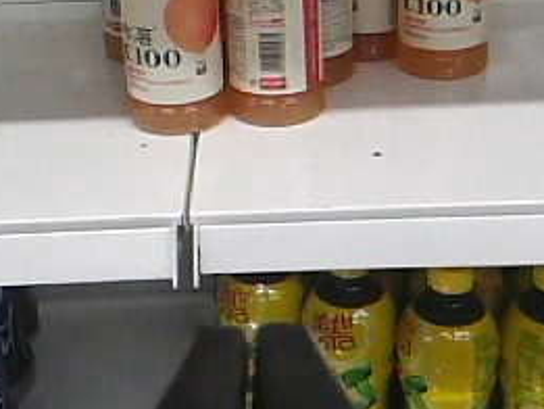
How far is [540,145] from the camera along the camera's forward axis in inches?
24.48

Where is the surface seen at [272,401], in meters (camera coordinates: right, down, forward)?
(0.000, 0.018, 0.098)

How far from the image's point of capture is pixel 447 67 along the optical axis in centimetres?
71.0

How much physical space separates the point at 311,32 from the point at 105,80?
17.6cm

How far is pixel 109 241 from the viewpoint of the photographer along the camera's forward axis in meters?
0.559

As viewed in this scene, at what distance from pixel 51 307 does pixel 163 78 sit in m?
0.427

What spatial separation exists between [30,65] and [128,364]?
0.299 metres

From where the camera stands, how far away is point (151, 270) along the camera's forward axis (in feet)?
1.842

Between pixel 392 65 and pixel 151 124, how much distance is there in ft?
0.627

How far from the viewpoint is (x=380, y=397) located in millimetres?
739

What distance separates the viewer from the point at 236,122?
2.179ft

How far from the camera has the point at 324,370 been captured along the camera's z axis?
105 mm

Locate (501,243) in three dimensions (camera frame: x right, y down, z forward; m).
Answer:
(0.123, 0.021, 0.562)

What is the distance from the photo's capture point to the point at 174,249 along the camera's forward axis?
22.10 inches

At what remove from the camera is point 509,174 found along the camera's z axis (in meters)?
0.589

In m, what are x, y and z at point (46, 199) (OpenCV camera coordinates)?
(-0.129, -0.003, 0.586)

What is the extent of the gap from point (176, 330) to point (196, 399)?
876 mm

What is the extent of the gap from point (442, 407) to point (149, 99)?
28.4cm
